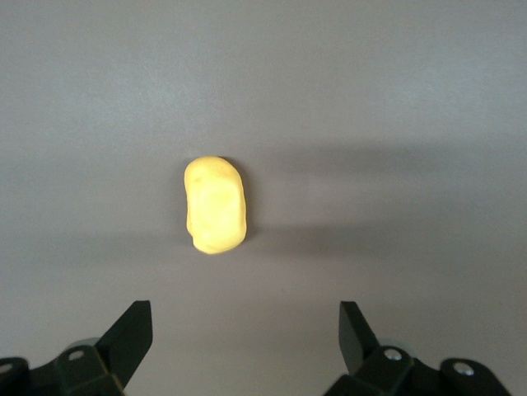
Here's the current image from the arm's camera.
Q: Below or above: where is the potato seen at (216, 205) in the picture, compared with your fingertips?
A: above
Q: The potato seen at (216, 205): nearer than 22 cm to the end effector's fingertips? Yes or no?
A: yes
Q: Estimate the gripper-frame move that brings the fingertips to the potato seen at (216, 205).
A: 3.2 cm left, 5.0 cm up, 11.1 cm forward
